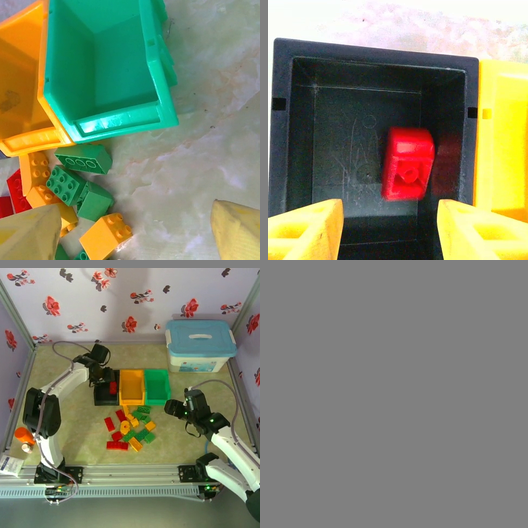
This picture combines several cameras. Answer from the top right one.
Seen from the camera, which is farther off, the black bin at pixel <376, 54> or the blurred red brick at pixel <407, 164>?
the blurred red brick
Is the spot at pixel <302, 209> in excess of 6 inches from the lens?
no
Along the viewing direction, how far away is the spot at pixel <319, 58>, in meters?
approximately 0.112 meters
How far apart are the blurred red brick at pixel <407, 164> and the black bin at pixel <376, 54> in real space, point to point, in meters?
approximately 0.082 meters
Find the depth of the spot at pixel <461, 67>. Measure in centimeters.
approximately 13.2 centimeters
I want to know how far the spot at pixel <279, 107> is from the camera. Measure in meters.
approximately 0.108 meters
